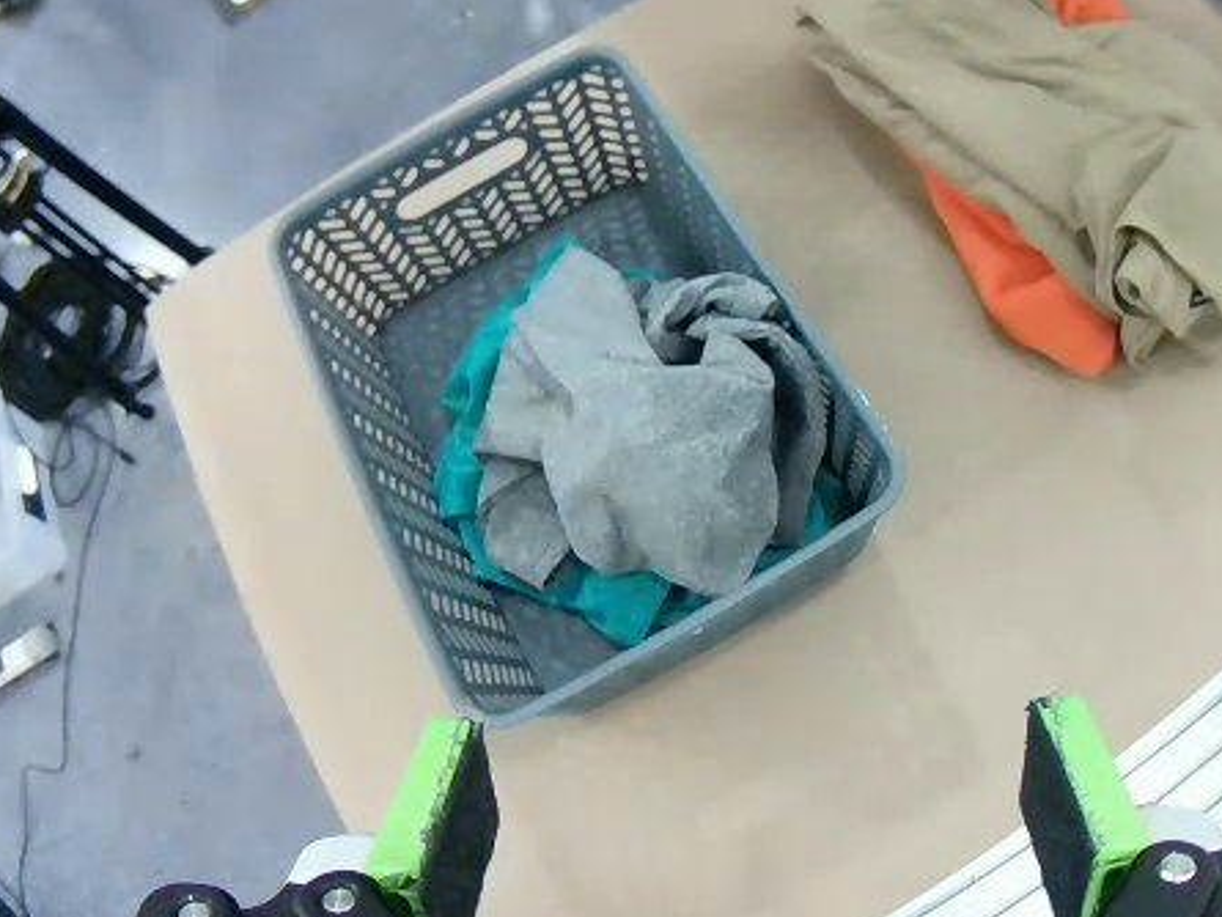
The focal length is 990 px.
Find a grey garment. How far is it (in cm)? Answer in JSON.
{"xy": [627, 462], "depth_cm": 43.4}
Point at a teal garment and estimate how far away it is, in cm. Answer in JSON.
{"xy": [627, 608], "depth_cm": 50.9}
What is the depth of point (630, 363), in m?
0.428
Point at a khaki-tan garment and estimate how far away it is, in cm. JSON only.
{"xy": [1110, 141], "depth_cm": 49.8}
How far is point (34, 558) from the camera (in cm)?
142.7
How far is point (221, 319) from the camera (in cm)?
63.4
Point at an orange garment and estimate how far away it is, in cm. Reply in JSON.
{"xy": [1031, 303], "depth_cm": 55.0}
